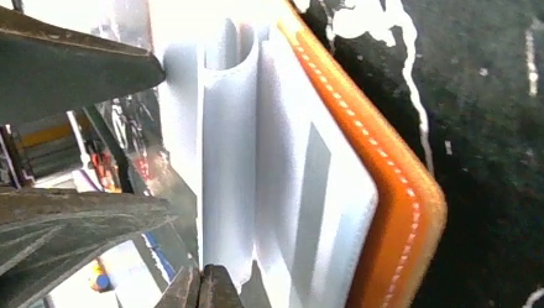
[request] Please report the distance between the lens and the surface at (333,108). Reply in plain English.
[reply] It's roughly 114 millimetres from the lens.
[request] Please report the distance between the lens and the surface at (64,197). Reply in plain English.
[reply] It's roughly 154 millimetres from the lens.
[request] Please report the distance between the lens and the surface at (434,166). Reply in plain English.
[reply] It's roughly 110 millimetres from the lens.
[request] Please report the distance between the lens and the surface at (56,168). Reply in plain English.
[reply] It's roughly 462 millimetres from the lens.
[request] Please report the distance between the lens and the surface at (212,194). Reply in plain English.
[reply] It's roughly 139 millimetres from the lens.
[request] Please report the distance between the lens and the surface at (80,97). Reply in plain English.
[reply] It's roughly 206 millimetres from the lens.
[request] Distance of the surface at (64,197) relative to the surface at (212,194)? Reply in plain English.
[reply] Looks like 48 millimetres.
